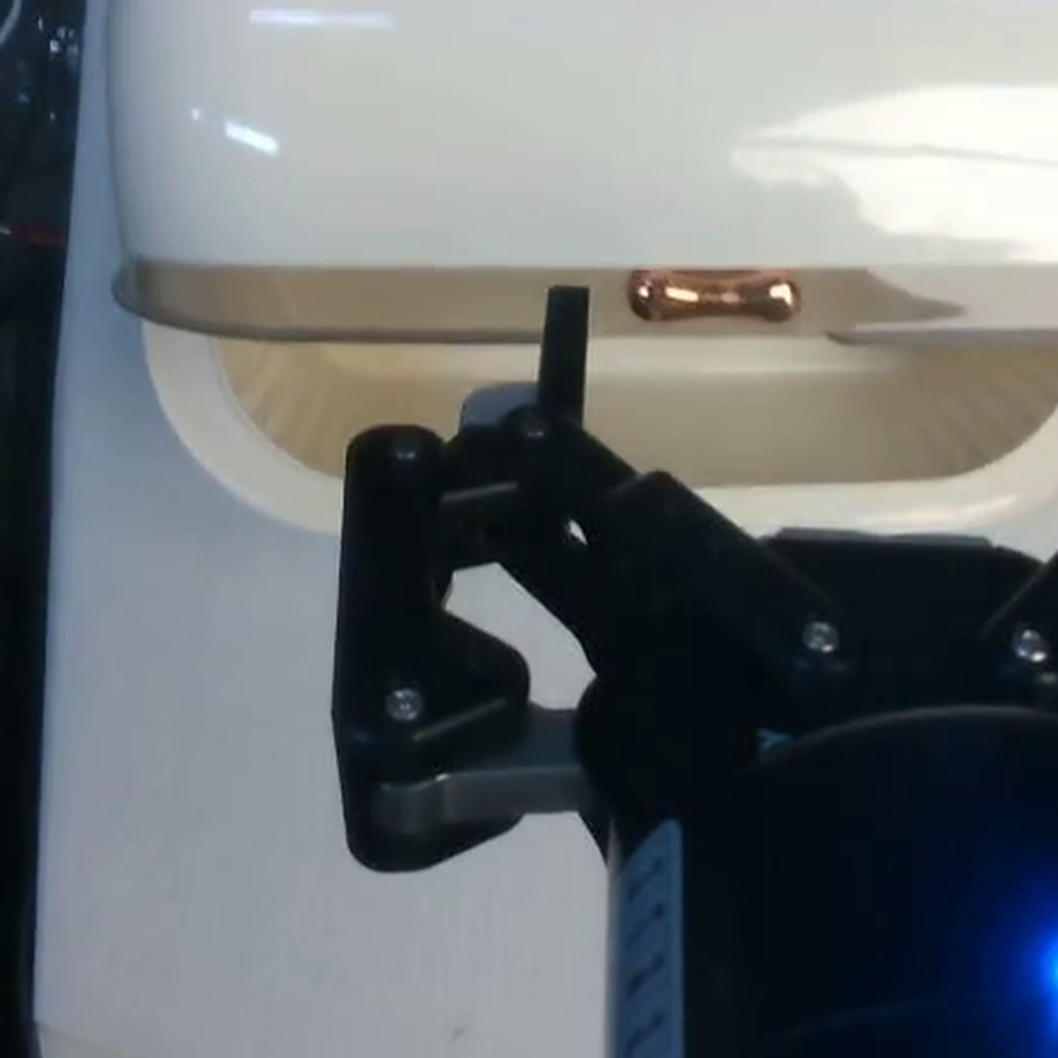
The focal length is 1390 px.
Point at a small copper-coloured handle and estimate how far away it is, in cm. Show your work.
Pixel: (667, 291)
Edges: (628, 296), (798, 296)
Size in pixels = 798 − 628 = 170 px
Physical size ≈ 4.3 cm
Depth = focal length × physical size ÷ size in pixels = 1390 × 4.3 ÷ 170 = 35.2 cm
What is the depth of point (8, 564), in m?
1.319
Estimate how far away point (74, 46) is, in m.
1.297
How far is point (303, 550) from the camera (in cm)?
66.7
